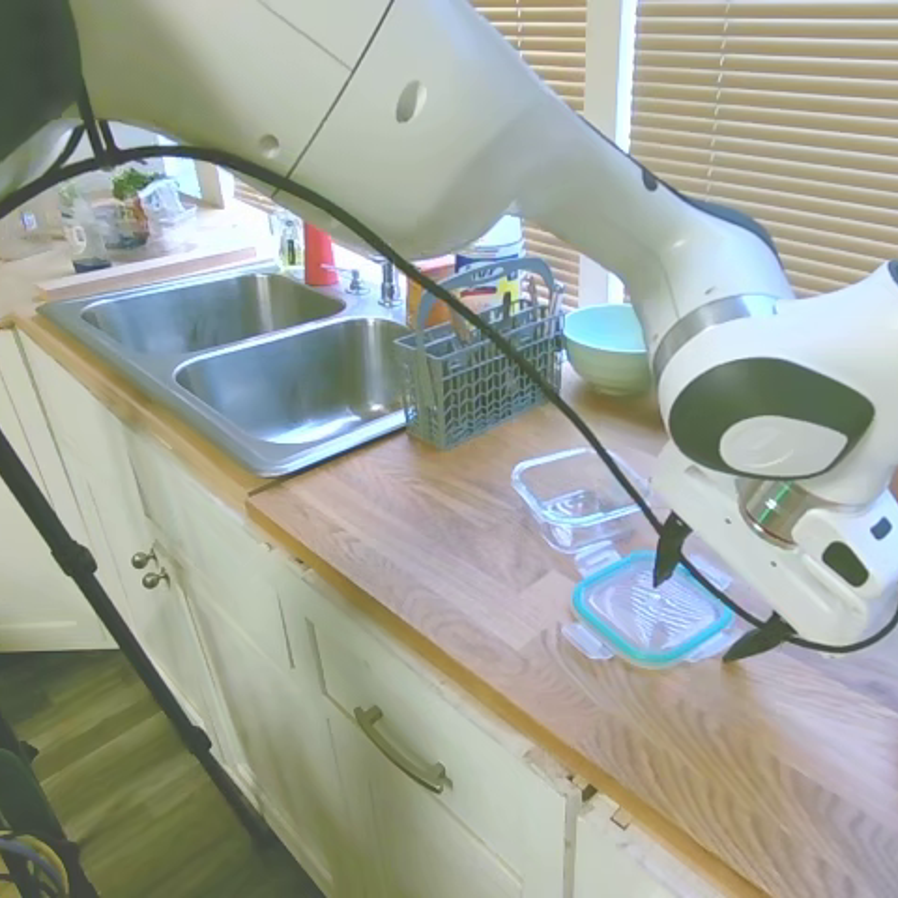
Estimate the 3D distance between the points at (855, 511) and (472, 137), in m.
0.328
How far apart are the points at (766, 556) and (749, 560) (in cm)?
1.6
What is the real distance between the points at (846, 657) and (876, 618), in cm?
4.7
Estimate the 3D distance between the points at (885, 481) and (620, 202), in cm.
23.1
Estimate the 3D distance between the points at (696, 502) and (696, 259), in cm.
20.2
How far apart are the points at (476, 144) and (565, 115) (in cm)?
10.0
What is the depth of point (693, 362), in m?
0.380
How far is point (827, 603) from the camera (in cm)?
49.5
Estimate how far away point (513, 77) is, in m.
0.271
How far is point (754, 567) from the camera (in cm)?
53.2
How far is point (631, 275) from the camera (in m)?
0.453
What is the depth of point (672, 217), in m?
0.428
